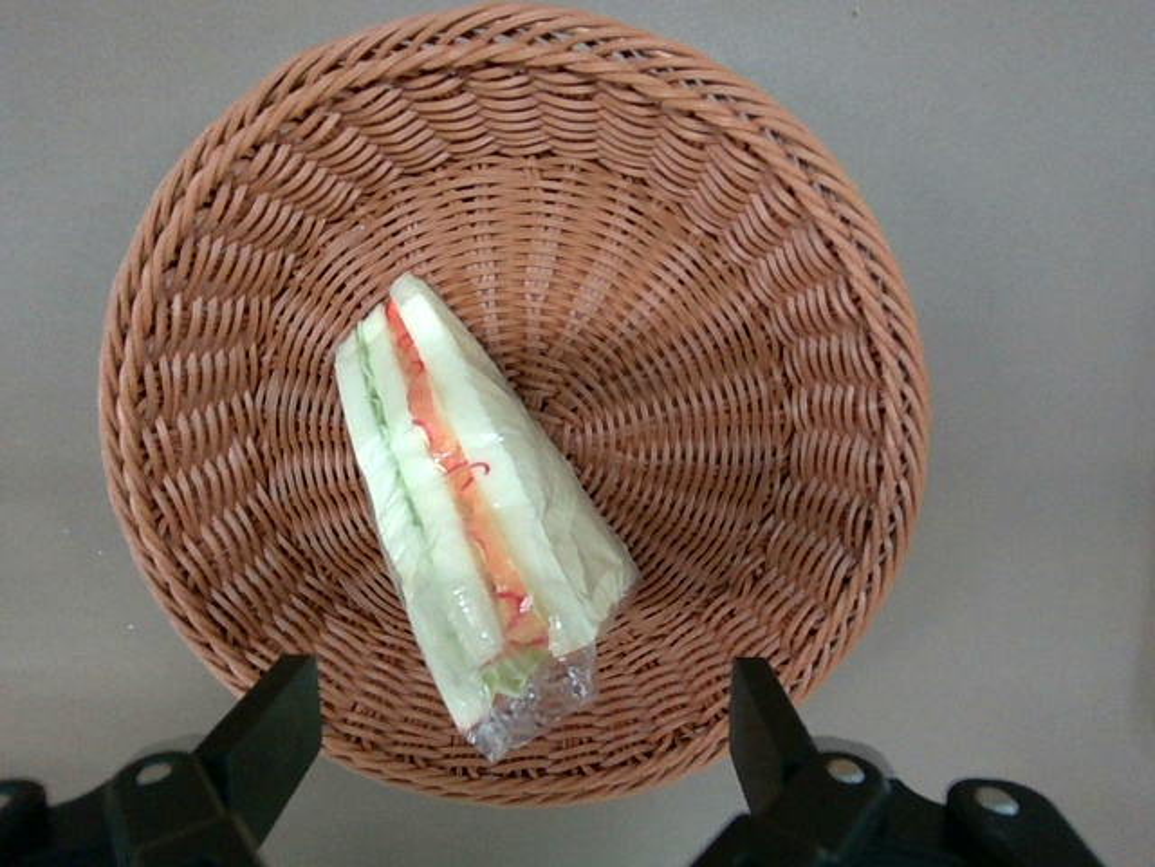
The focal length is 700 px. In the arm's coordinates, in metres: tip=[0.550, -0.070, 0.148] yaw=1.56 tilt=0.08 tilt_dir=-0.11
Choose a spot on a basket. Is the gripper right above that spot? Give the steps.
Basket: at (675, 275)
Spot straight below the gripper: (537, 616)
Gap right in the picture ≈ 0.049 m
Gap up in the picture ≈ 0.088 m
Picture right, in the arm's axes = (cos(yaw), sin(yaw)) = (cos(1.56), sin(1.56)) = (0.011, 1.000)
Picture up, in the arm's axes = (-sin(yaw), cos(yaw)) = (-1.000, 0.011)
Move = gap right · picture right + gap up · picture up = 0.049 · (0.011, 1.000) + 0.088 · (-1.000, 0.011) = (-0.087, 0.050) m
Target = tip + move = (0.550, -0.070) + (-0.087, 0.050) = (0.463, -0.020) m
Distance to move = √((-0.087)² + 0.050²) = 0.100 m
Lined up (within 0.02 m)? 0.100 ≥ 0.02, so no
